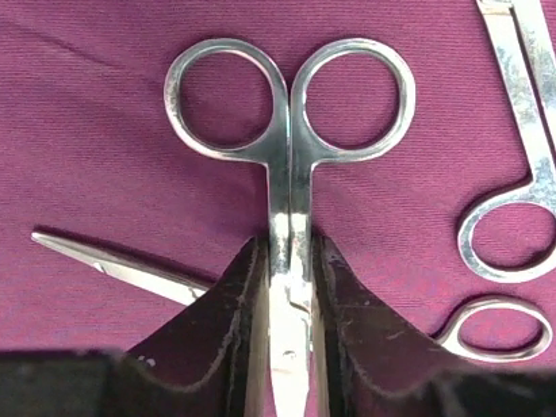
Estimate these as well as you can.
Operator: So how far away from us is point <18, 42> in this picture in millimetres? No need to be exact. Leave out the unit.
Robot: 121
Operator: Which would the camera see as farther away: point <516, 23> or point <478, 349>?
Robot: point <478, 349>
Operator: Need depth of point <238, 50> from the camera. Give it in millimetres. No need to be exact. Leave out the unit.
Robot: 119
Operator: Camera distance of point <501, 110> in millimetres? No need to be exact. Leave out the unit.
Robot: 124
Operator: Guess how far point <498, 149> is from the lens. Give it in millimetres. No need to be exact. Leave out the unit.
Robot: 129
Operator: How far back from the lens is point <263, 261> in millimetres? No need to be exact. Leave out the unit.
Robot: 136
